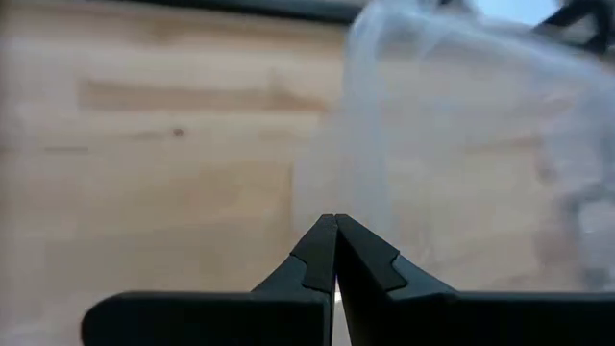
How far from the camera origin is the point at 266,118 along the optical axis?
26.9cm

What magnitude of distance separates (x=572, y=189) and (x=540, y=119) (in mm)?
97

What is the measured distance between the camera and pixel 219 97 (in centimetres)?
25.9

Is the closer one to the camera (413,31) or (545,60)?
(413,31)

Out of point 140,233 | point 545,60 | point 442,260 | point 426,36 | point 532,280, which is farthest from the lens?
point 545,60

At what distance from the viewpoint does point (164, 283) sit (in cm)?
21.2

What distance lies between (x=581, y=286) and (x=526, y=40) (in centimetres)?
32.5

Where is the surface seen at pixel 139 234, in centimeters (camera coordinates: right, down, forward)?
(-11.8, 4.0, 21.4)

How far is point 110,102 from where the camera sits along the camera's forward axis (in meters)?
0.23

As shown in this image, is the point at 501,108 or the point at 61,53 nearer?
the point at 61,53

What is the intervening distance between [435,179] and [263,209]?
0.18 metres

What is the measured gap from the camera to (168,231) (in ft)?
0.72

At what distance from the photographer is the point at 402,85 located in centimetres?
33.5

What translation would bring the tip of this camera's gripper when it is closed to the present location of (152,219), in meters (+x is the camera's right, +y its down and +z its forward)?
(-0.121, 0.012, 0.110)

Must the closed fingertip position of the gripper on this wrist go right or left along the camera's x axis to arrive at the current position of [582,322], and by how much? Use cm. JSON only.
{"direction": "right", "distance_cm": 2.2}

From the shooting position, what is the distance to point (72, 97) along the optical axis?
0.725 feet

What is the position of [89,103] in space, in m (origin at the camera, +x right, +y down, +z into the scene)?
(-0.160, -0.053, 0.224)

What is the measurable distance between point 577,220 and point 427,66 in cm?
26.6

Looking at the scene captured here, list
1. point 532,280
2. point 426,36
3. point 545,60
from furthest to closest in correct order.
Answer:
point 545,60 > point 426,36 > point 532,280

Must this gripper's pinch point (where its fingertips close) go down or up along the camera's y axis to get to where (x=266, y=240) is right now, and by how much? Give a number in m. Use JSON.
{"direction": "down", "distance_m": 0.032}

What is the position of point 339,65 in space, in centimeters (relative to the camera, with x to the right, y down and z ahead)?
(3.0, -11.0, 31.2)

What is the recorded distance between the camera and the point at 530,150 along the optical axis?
15.04 inches

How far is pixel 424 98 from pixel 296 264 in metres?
0.32

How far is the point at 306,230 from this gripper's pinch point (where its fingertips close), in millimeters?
150

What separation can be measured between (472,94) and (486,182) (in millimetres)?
108

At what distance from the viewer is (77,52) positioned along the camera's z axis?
9.03 inches

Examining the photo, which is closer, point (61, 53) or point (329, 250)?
point (329, 250)
